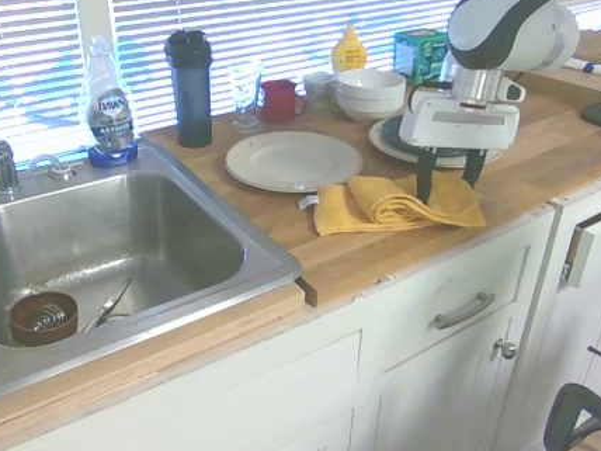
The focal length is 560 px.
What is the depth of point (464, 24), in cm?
69.5
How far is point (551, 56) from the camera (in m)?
0.717
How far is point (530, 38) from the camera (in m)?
0.686
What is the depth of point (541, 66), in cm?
73.2
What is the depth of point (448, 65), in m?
0.829
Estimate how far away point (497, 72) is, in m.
0.806
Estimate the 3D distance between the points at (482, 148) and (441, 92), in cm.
12.5
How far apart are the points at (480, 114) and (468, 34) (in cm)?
20.5
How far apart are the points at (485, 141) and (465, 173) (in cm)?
6.5
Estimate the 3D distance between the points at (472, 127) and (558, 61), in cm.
15.7
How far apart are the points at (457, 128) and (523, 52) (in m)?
0.173
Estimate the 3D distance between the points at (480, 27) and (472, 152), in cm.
27.3
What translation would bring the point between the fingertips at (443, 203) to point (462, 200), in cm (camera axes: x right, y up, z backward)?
3.7, 0.4, -1.2
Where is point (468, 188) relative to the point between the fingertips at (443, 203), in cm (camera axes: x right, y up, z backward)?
4.1, 2.3, 0.0
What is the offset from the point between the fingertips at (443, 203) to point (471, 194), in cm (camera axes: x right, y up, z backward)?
4.5, 1.4, 0.0
